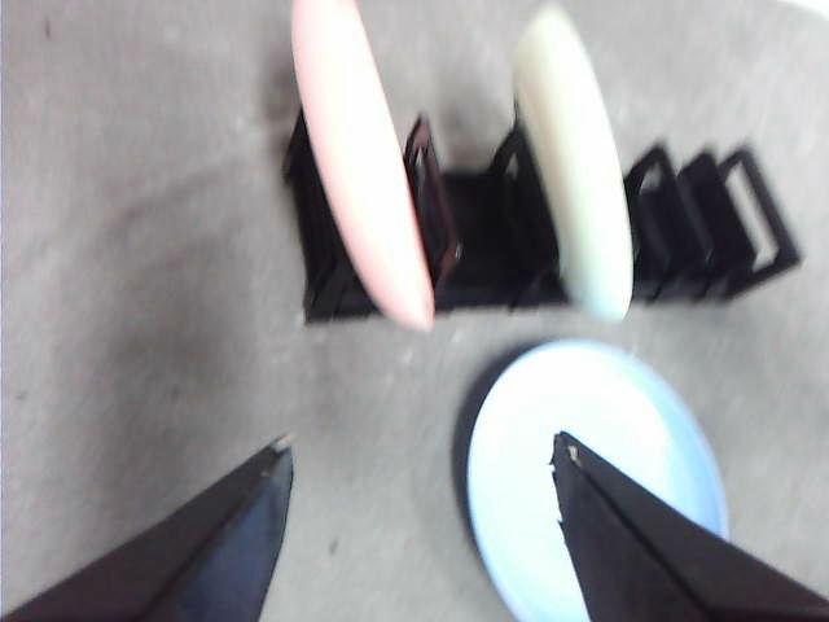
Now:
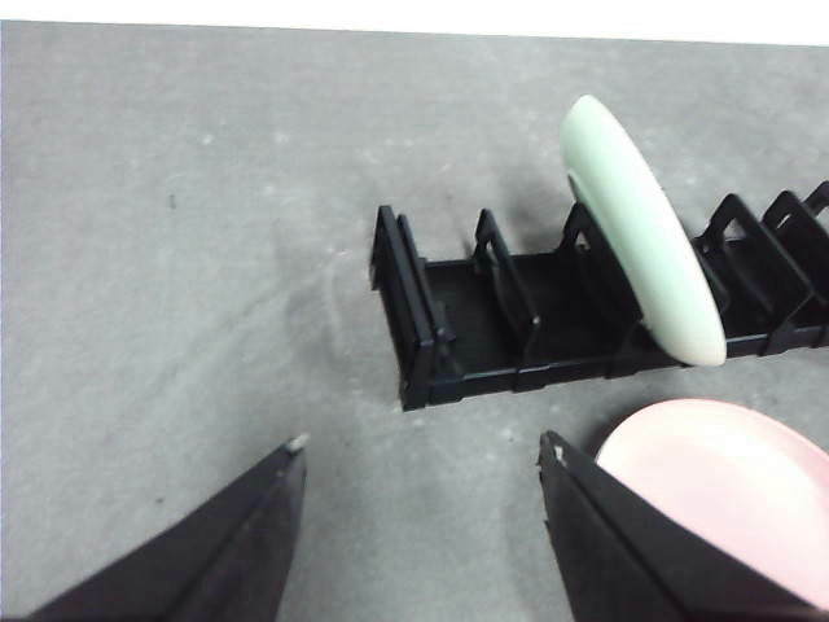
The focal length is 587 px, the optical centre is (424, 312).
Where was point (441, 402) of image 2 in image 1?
[346, 319]
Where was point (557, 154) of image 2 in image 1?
[500, 60]
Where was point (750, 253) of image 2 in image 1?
[659, 203]
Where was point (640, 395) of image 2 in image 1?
[536, 334]
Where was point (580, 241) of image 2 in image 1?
[511, 169]
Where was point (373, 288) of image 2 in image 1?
[286, 180]
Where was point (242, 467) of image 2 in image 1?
[122, 366]
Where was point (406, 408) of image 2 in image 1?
[308, 321]
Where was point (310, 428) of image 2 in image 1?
[201, 331]
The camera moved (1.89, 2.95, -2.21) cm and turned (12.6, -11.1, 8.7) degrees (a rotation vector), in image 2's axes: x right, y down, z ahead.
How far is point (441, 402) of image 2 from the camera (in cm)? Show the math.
Same point in image 1: (346, 319)
Lens distortion: small
Without the rotation = (346, 319) rotated by (-12.6, 11.1, -8.7) degrees = (472, 453)
Disparity in y = 453 - 402 = 51 px
Pixels from centre = 453 - 312 = 141 px
Depth = (focal length * move down - pixels from centre * move ahead) / disparity = (587 * 2.95 - 141 * (-2.21)) / 51 = (1731.65 - (-311.61)) / 51 = 2043.26 / 51 = 40.1 cm
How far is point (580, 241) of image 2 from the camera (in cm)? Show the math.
Same point in image 1: (511, 169)
Lens distortion: small
Without the rotation = (511, 169) rotated by (-12.6, 11.1, -8.7) degrees = (614, 277)
Disparity in y = 277 - 241 = 36 px
Pixels from centre = 277 - 312 = -35 px
Depth = (focal length * move down - pixels from centre * move ahead) / disparity = (587 * 2.95 - (-35) * (-2.21)) / 36 = (1731.65 - 77.35) / 36 = 1654.3 / 36 = 46.0 cm
